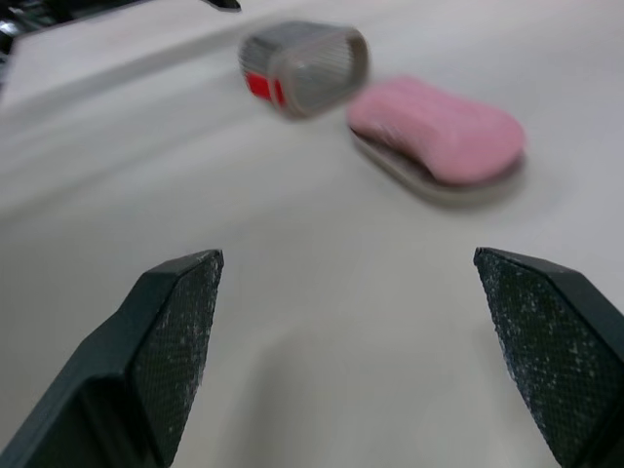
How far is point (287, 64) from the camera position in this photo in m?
0.234

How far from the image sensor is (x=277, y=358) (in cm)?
10.1

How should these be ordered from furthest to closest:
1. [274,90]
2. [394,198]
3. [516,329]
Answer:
[274,90], [394,198], [516,329]

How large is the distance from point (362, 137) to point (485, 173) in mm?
75

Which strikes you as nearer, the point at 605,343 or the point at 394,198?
the point at 605,343

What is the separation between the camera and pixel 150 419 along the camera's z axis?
6.1cm

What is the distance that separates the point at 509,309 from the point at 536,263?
0.012 meters

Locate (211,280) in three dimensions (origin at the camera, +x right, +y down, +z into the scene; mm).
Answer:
(-25, 11, 93)

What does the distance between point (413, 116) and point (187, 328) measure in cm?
15.6

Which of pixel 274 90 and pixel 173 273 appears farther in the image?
pixel 274 90

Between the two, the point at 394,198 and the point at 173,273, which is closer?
the point at 173,273

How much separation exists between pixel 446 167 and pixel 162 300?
135mm

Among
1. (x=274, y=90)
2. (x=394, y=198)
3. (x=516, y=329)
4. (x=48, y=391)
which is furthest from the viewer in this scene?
(x=274, y=90)

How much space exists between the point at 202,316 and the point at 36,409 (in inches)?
1.41

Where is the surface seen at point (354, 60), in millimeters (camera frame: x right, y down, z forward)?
(28, -122, 265)

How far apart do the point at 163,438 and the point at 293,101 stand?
219 mm

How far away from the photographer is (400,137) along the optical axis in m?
0.190

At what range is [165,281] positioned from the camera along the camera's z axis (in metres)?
0.072

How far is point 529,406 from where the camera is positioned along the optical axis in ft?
0.259

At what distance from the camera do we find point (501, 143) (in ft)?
0.551

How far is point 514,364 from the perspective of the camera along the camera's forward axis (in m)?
0.084

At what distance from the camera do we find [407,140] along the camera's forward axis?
0.609 ft

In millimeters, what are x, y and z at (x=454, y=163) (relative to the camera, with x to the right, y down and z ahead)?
(60, -31, 163)
